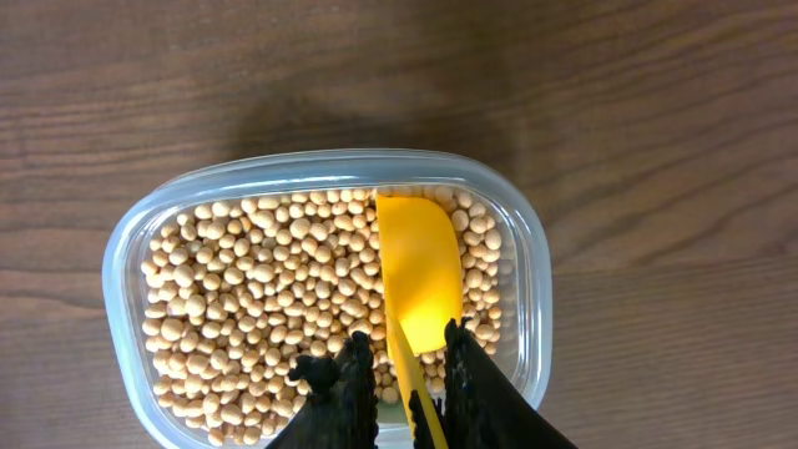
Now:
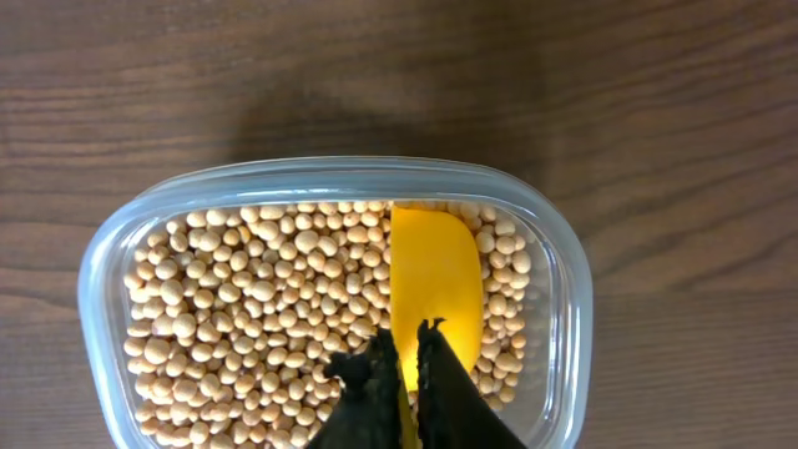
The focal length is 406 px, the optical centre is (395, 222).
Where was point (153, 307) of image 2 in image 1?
[168, 290]
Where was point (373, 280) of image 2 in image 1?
[360, 263]
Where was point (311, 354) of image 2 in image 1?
[307, 332]
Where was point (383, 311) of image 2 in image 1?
[371, 291]
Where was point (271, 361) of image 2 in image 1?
[273, 338]
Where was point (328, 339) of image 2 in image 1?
[321, 318]
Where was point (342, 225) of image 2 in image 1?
[331, 213]
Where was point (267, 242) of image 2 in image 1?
[265, 230]
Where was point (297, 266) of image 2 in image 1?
[293, 250]
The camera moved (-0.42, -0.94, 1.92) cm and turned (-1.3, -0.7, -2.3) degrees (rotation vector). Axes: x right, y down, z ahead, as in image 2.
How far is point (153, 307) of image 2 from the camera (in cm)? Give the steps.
Same point in image 1: (168, 290)
Lens distortion: small
Corrected for the turn = (168, 290) rotated by (1.3, 0.7, 2.3) degrees = (173, 271)
Disparity in y = 271 - 307 = -36 px
Pixels from centre = 271 - 222 = 49 px
Depth = (focal length × move down - pixels from centre × move ahead) / disparity = (406 × (-0.94) - 49 × 1.92) / (-36) = (-381.64 - 94.08) / (-36) = -475.72 / (-36) = 13.2 cm
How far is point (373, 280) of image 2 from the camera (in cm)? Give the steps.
Same point in image 1: (360, 263)
Lens distortion: small
Corrected for the turn = (360, 263) rotated by (1.3, 0.7, 2.3) degrees = (364, 252)
Disparity in y = 252 - 280 = -28 px
Pixels from centre = 252 - 222 = 30 px
Depth = (focal length × move down - pixels from centre × move ahead) / disparity = (406 × (-0.94) - 30 × 1.92) / (-28) = (-381.64 - 57.6) / (-28) = -439.24 / (-28) = 15.7 cm
